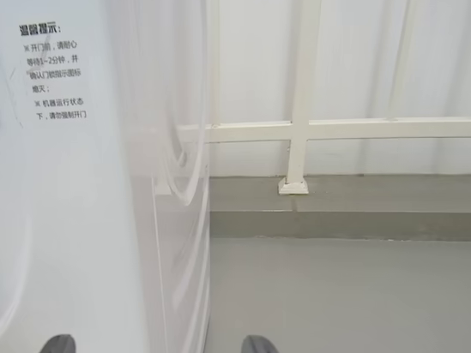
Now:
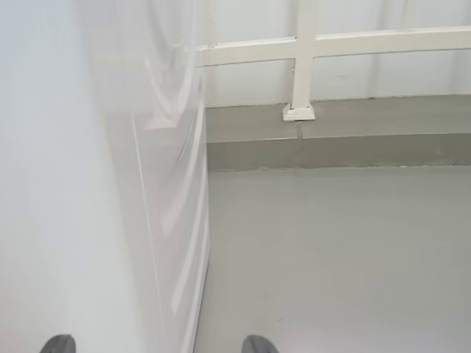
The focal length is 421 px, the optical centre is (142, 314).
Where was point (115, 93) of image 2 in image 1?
[144, 203]
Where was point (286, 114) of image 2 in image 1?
[281, 188]
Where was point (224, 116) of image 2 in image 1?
[224, 187]
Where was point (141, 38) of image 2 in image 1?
[164, 151]
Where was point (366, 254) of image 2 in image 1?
[357, 323]
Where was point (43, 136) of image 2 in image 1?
[84, 236]
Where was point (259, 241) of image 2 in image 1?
[256, 305]
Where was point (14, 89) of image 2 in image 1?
[64, 200]
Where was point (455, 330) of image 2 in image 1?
out of view
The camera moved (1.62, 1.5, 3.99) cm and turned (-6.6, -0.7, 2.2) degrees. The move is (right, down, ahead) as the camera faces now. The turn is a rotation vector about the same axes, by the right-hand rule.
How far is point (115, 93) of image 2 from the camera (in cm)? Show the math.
In image 1: (144, 203)
Lens distortion: small
Corrected for the turn = (144, 203) rotated by (6.6, 0.7, -2.2) degrees = (144, 149)
Parallax in y = 149 - 93 = 56 px
Pixels from centre = 149 - 314 = -165 px
Depth = (focal length × move down - pixels from centre × move ahead) / parallax = (421 × 1.5 - (-165) × 3.99) / 56 = (631.5 - (-658.35)) / 56 = 1289.85 / 56 = 23.0 cm
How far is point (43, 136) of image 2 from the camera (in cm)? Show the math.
In image 1: (84, 236)
Lens distortion: small
Corrected for the turn = (84, 236) rotated by (6.6, 0.7, -2.2) degrees = (84, 187)
Parallax in y = 187 - 136 = 51 px
Pixels from centre = 187 - 314 = -127 px
Depth = (focal length × move down - pixels from centre × move ahead) / parallax = (421 × 1.5 - (-127) × 3.99) / 51 = (631.5 - (-506.73)) / 51 = 1138.23 / 51 = 22.3 cm
